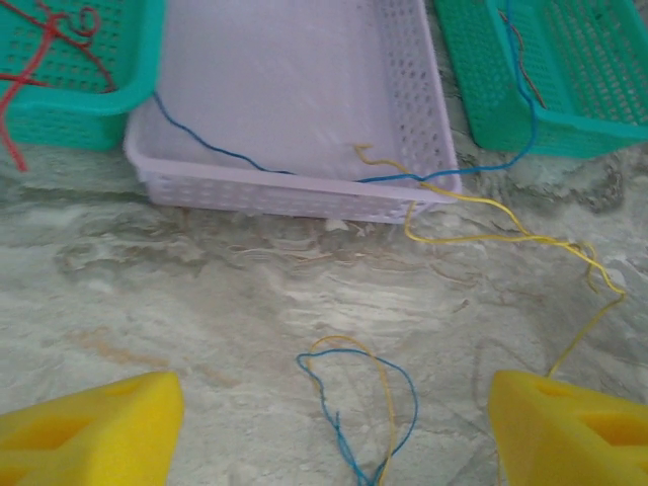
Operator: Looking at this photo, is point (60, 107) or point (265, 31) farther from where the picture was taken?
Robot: point (265, 31)
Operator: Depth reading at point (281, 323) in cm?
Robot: 32.5
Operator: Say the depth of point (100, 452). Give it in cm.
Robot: 6.3
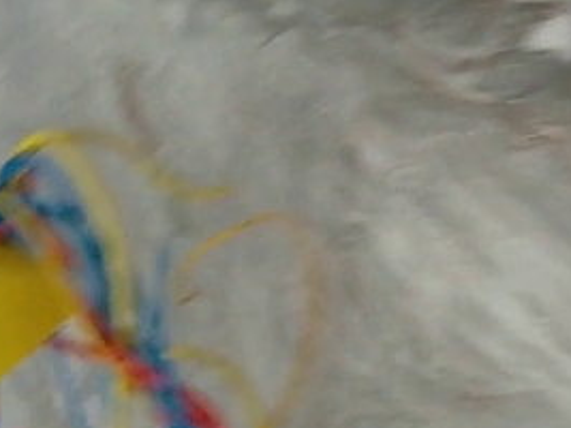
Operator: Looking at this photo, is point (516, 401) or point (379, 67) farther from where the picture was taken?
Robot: point (379, 67)
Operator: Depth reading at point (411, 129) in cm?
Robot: 30.4
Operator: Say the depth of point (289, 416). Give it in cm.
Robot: 29.0
